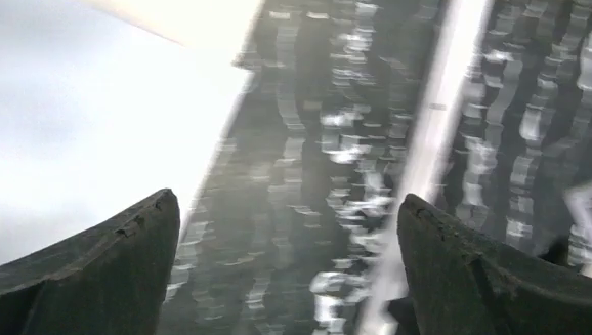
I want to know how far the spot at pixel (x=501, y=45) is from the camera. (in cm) 35.5
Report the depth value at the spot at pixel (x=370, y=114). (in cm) 33.3
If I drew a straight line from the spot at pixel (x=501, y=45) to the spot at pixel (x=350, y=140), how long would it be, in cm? 15.0
